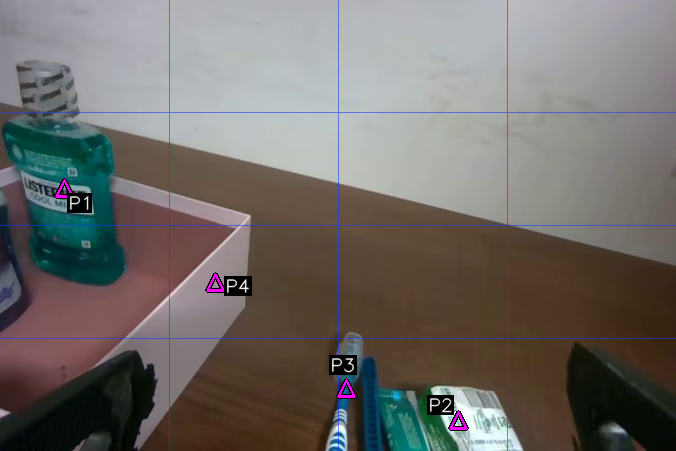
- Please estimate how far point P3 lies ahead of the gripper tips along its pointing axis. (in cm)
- About 14.7 centimeters, forward only.
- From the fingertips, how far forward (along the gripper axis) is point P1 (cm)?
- 21.1 centimeters in the pointing direction.
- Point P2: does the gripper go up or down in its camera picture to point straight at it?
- Down in the wrist-cam view.
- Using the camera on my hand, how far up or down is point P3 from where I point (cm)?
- 16.1 centimeters down in the wrist view.
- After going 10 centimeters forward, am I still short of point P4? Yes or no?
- yes
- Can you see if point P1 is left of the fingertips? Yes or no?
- yes
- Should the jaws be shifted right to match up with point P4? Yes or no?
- no
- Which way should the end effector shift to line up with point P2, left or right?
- right
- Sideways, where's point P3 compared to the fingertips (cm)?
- About 0.2 centimeters to the right, I think.
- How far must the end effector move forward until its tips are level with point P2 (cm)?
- About 11.1 centimeters along the axis.
